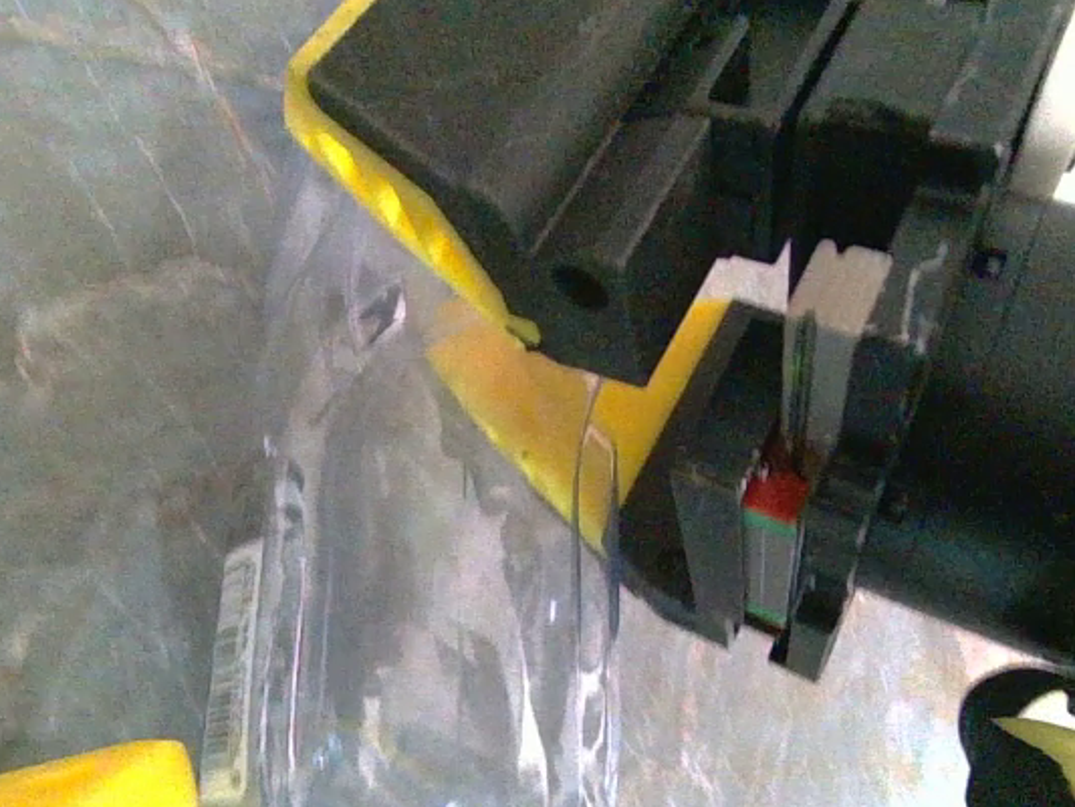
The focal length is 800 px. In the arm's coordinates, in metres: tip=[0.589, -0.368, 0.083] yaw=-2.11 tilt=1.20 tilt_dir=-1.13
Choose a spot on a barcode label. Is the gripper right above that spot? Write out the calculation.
Barcode label: at (222, 781)
Going straight down, the gripper lands at: (288, 779)
Error right in the picture ≈ -0.010 m
Error up in the picture ≈ 0.000 m
Picture right, in the arm's axes = (cos(yaw), sin(yaw)) = (cos(-2.11), sin(-2.11)) = (-0.513, -0.858)
Picture up, in the arm's axes = (-sin(yaw), cos(yaw)) = (0.858, -0.513)
Move = error right × picture right + error up × picture up = -0.010 × (-0.513, -0.858) + 0.000 × (0.858, -0.513) = (0.005, 0.009) m
New position = tip + move = (0.589, -0.368) + (0.005, 0.009) = (0.594, -0.359) m
Length of the move = √(0.005² + 0.009²) = 0.010 m
Lined up (within 0.02 m)? 0.010 < 0.02, so yes
